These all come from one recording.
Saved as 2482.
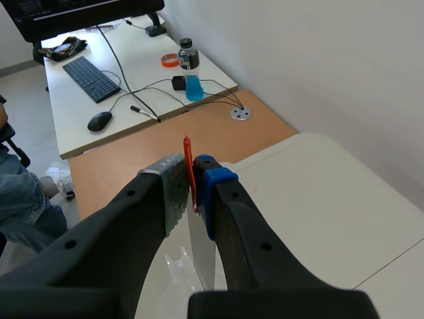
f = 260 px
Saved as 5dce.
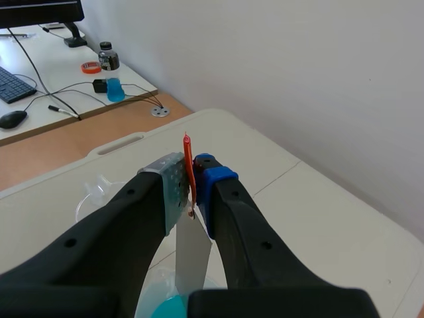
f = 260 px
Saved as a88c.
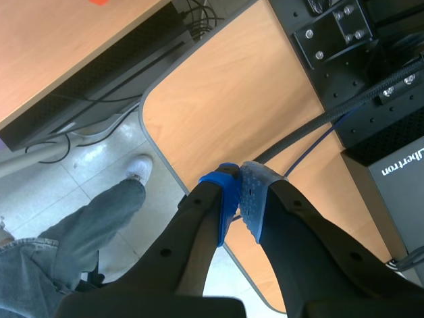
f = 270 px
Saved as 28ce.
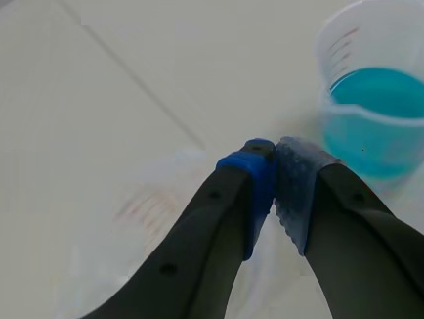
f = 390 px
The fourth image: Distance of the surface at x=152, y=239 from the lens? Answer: 270 mm
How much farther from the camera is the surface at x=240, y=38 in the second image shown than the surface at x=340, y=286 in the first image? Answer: 356 mm
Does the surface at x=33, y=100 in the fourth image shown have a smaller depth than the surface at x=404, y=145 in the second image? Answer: yep
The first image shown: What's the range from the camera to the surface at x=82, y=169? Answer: 822 mm
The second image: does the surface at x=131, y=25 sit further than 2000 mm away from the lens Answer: nope
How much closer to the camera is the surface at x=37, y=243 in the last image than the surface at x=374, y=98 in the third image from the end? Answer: 236 mm
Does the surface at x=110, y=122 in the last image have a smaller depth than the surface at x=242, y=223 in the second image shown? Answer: nope
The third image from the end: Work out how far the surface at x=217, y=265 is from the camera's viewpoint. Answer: 372 mm
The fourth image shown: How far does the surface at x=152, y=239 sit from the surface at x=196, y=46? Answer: 175 mm
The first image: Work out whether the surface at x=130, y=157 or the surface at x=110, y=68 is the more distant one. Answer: the surface at x=110, y=68
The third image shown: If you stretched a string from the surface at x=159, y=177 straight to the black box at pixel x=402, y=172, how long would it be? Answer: 1020 mm
